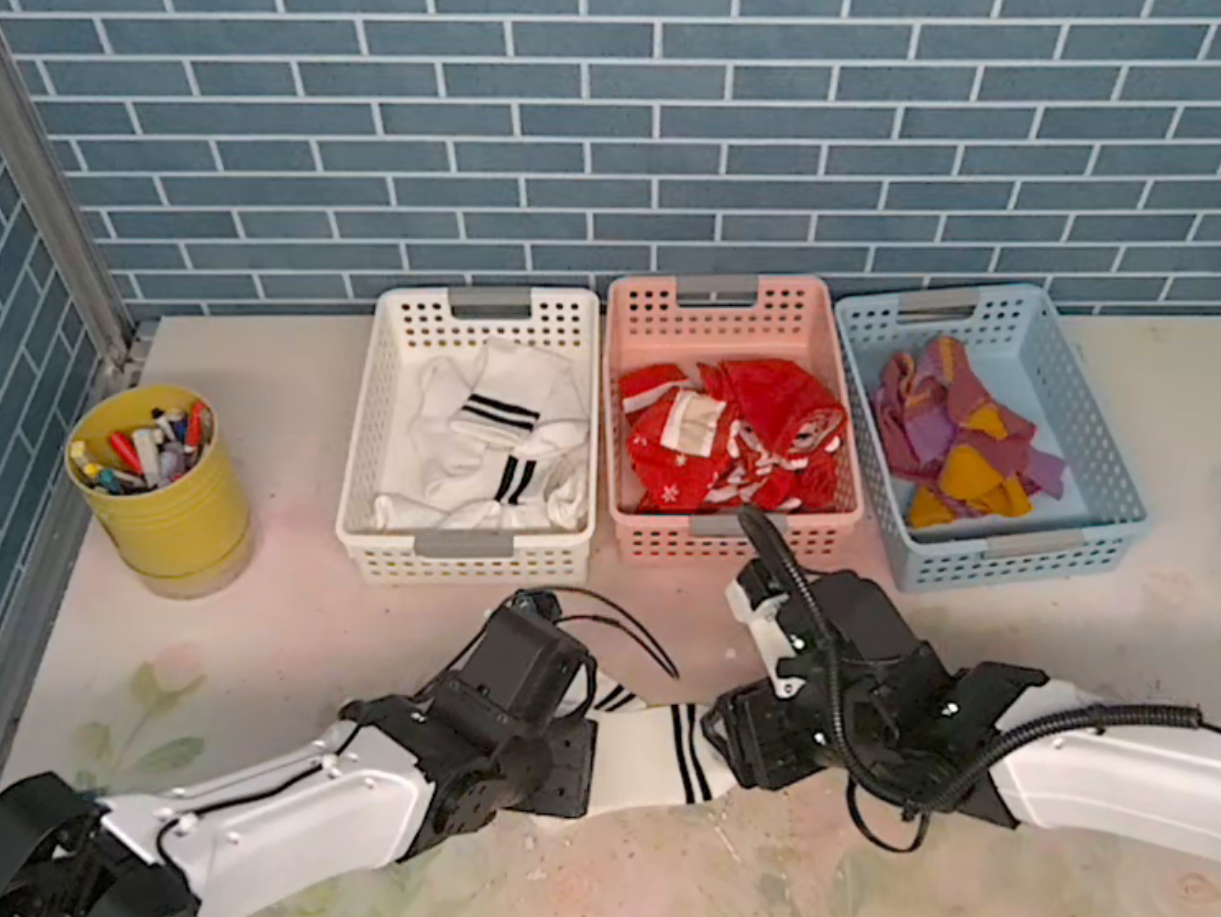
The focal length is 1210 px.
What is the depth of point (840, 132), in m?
1.09
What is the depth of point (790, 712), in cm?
79.3
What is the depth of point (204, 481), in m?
0.94
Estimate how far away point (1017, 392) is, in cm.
118.7
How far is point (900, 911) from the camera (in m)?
0.87
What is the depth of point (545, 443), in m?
1.12
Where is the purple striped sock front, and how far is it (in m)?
(961, 455), 1.045 m
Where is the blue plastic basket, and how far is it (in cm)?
(1011, 338), 119.7 cm
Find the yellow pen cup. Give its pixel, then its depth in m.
(147, 460), 0.964 m
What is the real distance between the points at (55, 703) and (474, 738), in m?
0.47
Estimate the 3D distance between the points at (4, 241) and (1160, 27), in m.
1.01
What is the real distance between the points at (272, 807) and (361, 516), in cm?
52.4
